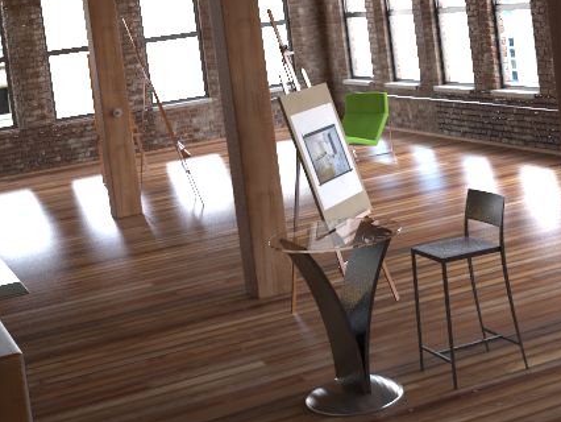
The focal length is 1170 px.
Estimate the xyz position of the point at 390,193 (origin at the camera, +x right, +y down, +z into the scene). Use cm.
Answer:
(115, -19, 1224)

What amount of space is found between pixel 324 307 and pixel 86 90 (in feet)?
38.6

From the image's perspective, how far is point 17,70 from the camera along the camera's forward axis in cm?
1704

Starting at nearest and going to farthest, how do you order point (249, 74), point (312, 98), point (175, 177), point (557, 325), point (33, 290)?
1. point (557, 325)
2. point (312, 98)
3. point (249, 74)
4. point (33, 290)
5. point (175, 177)

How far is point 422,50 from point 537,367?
379 inches

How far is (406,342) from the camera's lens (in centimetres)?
738

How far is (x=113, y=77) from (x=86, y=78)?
506 centimetres

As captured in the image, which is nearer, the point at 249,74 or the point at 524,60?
the point at 249,74

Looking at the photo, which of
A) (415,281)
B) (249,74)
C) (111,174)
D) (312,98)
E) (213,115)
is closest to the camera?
(415,281)

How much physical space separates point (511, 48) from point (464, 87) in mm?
1193

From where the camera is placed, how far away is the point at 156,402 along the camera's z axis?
22.8 feet

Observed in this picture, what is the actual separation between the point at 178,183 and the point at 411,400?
861cm

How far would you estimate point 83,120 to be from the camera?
17.5m

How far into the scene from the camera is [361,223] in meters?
6.55

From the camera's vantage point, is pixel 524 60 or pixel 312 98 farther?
pixel 524 60

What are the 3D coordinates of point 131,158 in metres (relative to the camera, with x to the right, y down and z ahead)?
(-1.62, -0.57, 12.85)

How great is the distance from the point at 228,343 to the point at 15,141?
1009 cm

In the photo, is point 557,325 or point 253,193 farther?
point 253,193

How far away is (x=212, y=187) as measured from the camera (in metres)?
14.1

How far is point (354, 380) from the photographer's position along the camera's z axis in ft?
21.2

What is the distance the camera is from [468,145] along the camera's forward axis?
14662 millimetres

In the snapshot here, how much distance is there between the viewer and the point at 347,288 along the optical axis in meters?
6.60

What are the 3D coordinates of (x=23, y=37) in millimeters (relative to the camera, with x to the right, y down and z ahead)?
(-3725, -2510, 16978)
